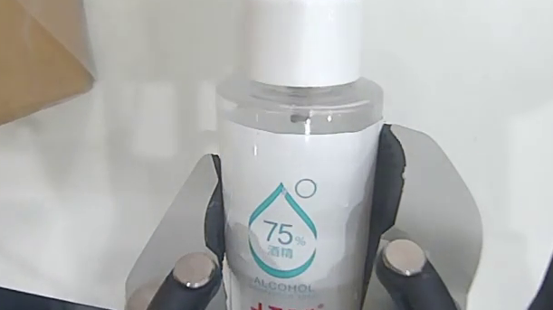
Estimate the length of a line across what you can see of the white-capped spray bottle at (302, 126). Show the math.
Physical span ≈ 3.8 cm
Opposite edges: (218, 126), (380, 126)
Apparent span = 380 − 218 = 162 px
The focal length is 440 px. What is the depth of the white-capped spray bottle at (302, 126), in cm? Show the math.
Distance = focal length × physical span ÷ apparent span = 440 × 3.8 ÷ 162 = 10.3 cm
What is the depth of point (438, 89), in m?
0.132
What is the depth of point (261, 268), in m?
0.108
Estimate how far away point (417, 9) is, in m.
0.125
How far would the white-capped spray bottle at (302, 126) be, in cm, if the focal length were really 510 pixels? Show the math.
Distance = focal length × physical span ÷ apparent span = 510 × 3.8 ÷ 162 = 12.0 cm
